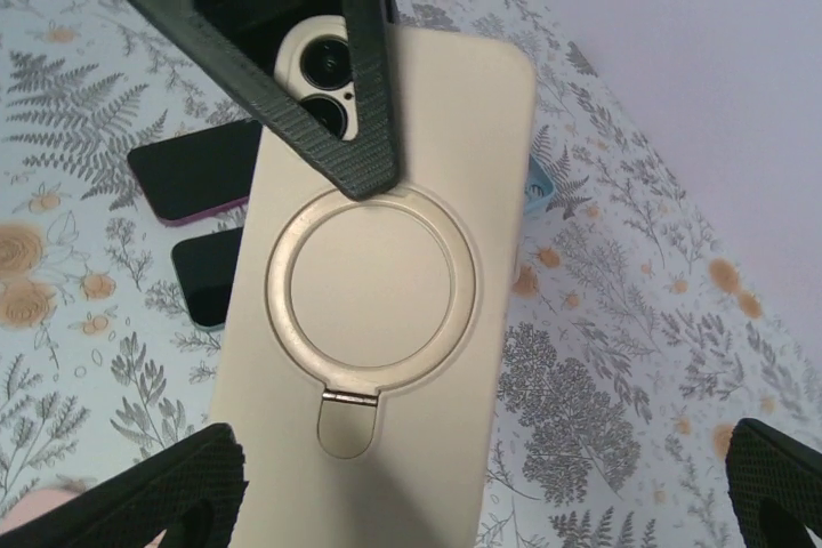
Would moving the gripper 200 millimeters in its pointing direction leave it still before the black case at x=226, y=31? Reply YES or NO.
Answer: NO
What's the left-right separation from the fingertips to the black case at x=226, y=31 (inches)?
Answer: Should be 2.7 inches left.
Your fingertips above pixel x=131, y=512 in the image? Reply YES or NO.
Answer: YES.
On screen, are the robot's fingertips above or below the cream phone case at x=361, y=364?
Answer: The robot's fingertips appear below the cream phone case at x=361, y=364 in the image.
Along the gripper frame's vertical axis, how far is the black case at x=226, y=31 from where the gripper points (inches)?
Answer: Move 3.0 inches up.
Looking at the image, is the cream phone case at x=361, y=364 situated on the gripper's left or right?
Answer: Pretty sure it's left.
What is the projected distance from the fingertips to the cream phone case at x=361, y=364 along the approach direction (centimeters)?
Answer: Around 3.6 centimeters to go.
